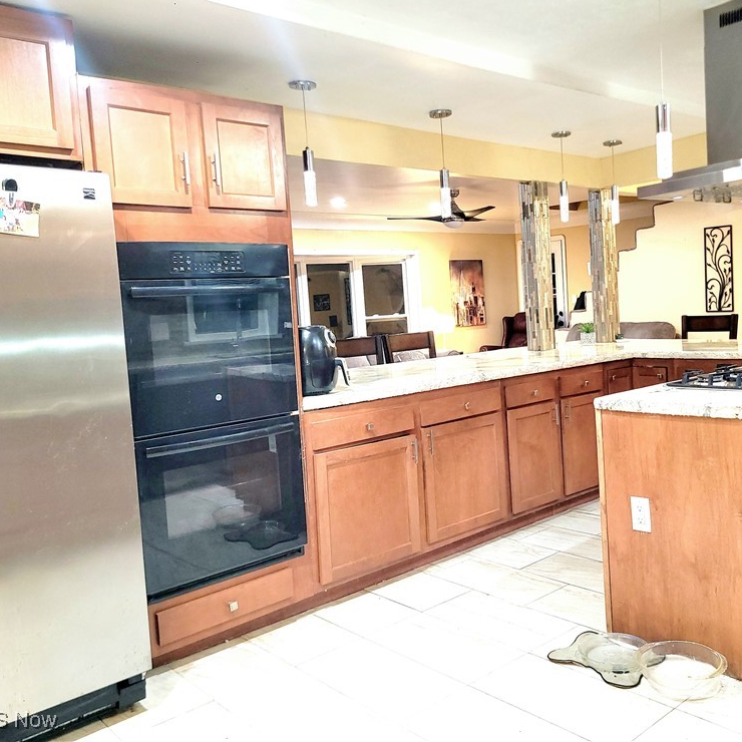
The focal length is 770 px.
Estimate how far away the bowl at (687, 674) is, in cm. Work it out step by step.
Endpoints: (637, 661), (726, 661)
Actual size ≈ 29.3 cm
Size in the image = 726 − 637 = 89 px
Distance = focal length × actual size / size in the image = 770 × 29.3 / 89 = 253.5 cm
